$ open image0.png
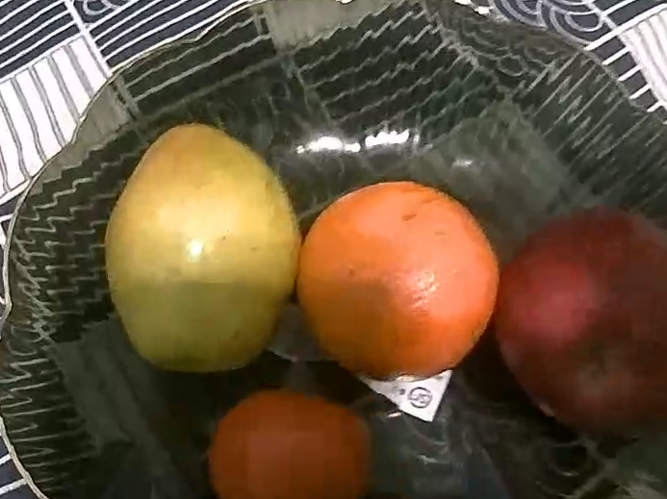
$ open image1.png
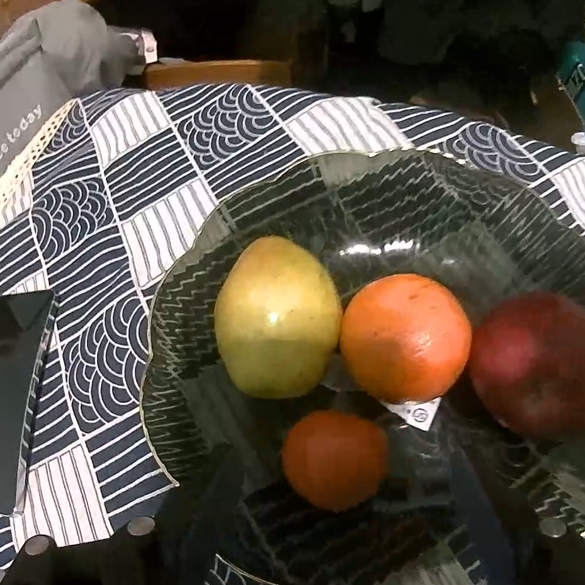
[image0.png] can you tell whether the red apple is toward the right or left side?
right
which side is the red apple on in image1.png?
right
